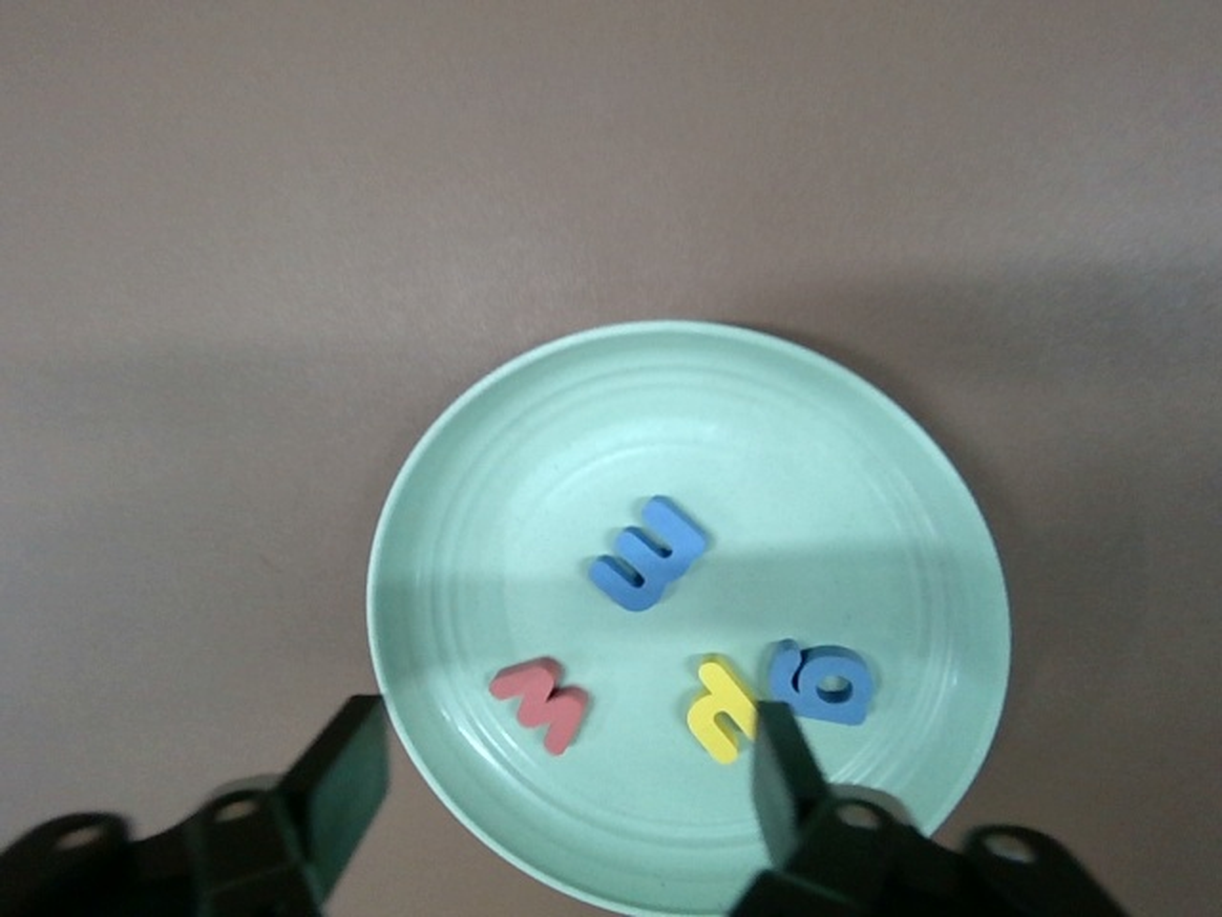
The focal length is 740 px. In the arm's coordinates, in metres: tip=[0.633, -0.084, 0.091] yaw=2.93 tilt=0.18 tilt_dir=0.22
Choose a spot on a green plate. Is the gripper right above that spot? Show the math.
Green plate: at (846, 530)
Going straight down, the gripper lands at: (628, 613)
Gap right in the image ≈ 0.069 m
Gap up in the image ≈ 0.029 m
Image right, in the arm's axes = (cos(yaw), sin(yaw)) = (cos(2.93), sin(2.93)) = (-0.978, 0.210)
Image up, in the arm's axes = (-sin(yaw), cos(yaw)) = (-0.210, -0.978)
Move = gap right × image right + gap up × image up = 0.069 × (-0.978, 0.210) + 0.029 × (-0.210, -0.978) = (-0.074, -0.014) m
Goal = tip + move = (0.633, -0.084) + (-0.074, -0.014) = (0.559, -0.098) m
Distance to move = √((-0.074)² + (-0.014)²) = 0.075 m
Lined up (within 0.02 m)? 0.075 ≥ 0.02, so no
